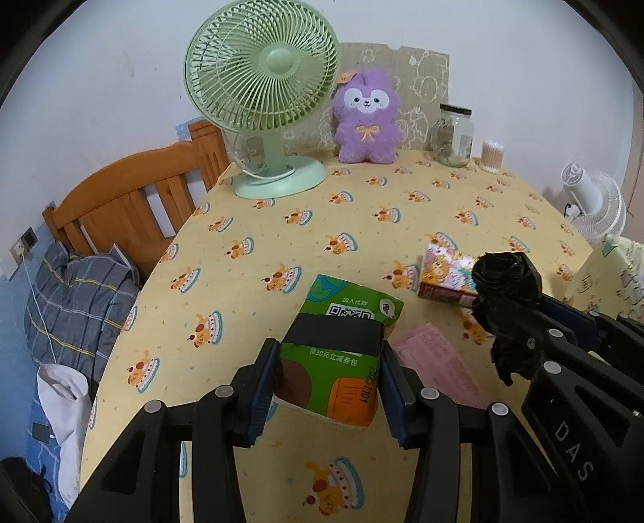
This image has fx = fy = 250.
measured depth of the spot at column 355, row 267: 244 mm
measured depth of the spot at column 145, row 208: 591 mm
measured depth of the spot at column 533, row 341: 79 mm
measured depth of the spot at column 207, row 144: 479 mm
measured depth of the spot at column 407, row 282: 224 mm
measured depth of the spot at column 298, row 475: 117 mm
